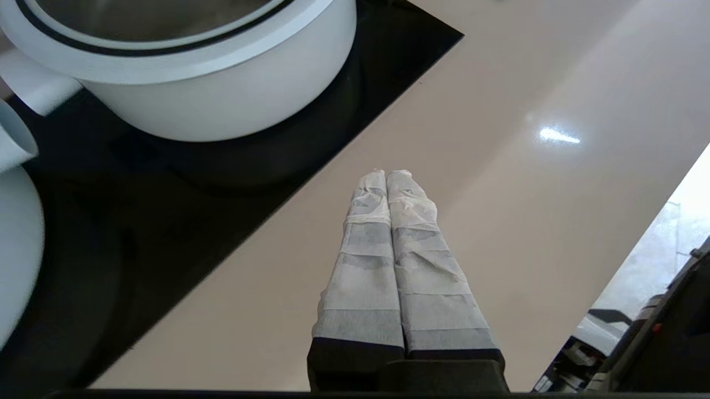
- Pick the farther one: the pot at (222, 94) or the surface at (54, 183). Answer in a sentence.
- The surface at (54, 183) is more distant.
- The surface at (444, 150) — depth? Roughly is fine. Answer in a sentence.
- That's 373 millimeters.
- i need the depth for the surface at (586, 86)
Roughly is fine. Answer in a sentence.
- I'd estimate 411 millimeters.
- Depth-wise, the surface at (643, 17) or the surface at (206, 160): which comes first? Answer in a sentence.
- The surface at (206, 160) is closer to the camera.
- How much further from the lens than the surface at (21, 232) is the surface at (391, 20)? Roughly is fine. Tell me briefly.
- Just about 133 millimeters.
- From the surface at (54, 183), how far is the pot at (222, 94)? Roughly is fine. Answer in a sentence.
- It's about 222 millimeters.
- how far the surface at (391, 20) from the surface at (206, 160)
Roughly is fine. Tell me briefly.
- About 283 millimeters apart.
